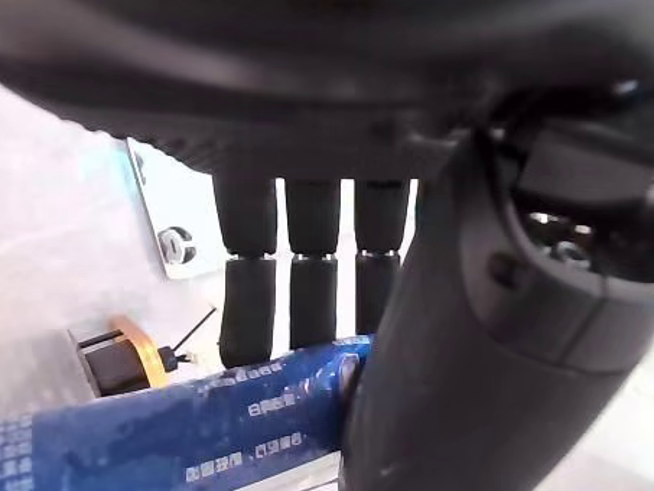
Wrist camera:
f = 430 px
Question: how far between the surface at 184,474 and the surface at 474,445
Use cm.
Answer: About 6.1 cm apart.

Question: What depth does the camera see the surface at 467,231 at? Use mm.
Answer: The surface at 467,231 sits about 51 mm away.

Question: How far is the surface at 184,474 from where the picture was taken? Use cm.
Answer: It's about 8.7 cm away.

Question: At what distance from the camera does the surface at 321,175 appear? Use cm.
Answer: The camera is 6.3 cm from the surface at 321,175.

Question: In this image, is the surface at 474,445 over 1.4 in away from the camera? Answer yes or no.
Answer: Yes.

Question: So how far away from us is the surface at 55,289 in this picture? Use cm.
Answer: It's about 42.2 cm away.

